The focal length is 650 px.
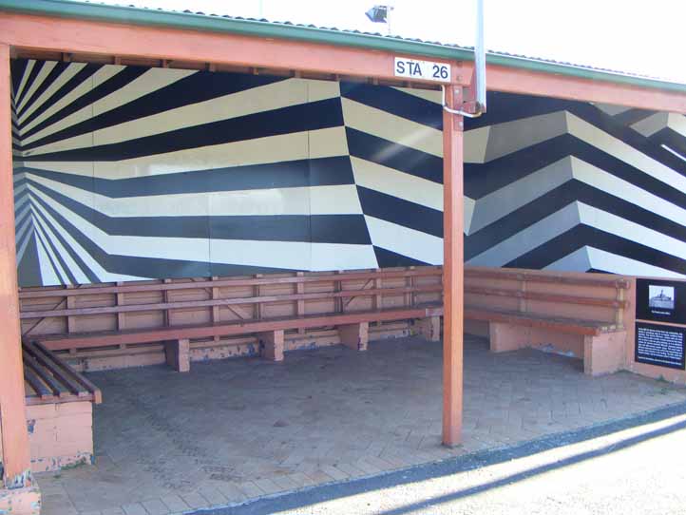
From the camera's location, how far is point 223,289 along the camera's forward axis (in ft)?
26.0

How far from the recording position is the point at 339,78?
5641 millimetres

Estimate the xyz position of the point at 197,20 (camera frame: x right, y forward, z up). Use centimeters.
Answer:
(-88, 392, 143)

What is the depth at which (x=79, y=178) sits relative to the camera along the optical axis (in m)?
6.89

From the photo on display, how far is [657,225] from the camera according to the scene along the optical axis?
8.33 meters

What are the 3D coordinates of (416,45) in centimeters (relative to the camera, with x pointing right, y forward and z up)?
(53, 466, 153)

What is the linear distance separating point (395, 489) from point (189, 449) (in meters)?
1.66

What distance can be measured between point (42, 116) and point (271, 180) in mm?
2612

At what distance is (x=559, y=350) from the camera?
805cm

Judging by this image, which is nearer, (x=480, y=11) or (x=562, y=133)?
(x=480, y=11)

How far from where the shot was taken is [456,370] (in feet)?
16.3

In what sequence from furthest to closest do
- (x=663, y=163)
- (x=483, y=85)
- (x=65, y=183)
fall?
(x=663, y=163) → (x=65, y=183) → (x=483, y=85)

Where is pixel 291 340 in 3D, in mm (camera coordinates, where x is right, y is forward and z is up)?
(-678, 8484, -1089)

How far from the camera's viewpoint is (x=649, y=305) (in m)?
6.95

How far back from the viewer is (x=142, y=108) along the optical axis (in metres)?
7.18

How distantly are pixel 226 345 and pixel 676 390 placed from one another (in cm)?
505

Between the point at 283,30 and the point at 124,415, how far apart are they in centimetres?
359

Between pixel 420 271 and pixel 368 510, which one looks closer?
pixel 368 510

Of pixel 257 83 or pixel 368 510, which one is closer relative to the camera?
pixel 368 510

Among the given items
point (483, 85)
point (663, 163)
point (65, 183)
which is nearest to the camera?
point (483, 85)

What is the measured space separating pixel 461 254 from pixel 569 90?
181 centimetres

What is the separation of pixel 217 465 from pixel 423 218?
5463mm

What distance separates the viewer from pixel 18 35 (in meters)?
3.52
